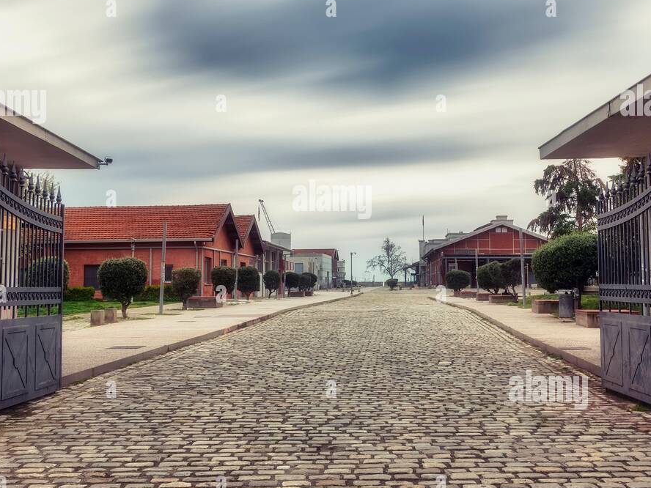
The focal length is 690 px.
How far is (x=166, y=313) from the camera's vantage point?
87.7 feet

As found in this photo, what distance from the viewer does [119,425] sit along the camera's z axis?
23.0 ft

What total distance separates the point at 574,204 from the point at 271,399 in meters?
48.5

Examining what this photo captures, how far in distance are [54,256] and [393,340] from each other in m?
9.08

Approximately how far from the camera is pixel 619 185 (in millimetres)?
9078

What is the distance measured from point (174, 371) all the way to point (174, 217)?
106 ft

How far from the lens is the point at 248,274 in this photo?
137 feet

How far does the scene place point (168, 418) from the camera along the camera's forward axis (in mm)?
7377

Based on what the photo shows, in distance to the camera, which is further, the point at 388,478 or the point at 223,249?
the point at 223,249

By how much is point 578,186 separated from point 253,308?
100ft

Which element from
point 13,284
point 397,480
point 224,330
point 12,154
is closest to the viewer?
point 397,480

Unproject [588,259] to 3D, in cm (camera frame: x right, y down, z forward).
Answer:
(731, 42, 1920)

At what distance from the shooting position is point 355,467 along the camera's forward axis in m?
5.36

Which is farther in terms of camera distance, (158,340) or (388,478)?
(158,340)

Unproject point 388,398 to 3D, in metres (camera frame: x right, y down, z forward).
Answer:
(0.77, 1.89, 8.48)

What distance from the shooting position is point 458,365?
1165cm

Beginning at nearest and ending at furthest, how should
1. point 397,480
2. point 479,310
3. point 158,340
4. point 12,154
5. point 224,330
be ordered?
point 397,480
point 12,154
point 158,340
point 224,330
point 479,310

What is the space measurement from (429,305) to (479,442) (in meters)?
30.7

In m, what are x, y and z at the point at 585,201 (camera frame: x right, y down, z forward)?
(18.57, -3.07, 49.32)

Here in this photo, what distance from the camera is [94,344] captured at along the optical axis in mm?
14643

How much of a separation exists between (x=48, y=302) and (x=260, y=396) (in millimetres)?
2922

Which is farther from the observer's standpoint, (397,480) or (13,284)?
(13,284)

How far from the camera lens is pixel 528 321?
2015 centimetres
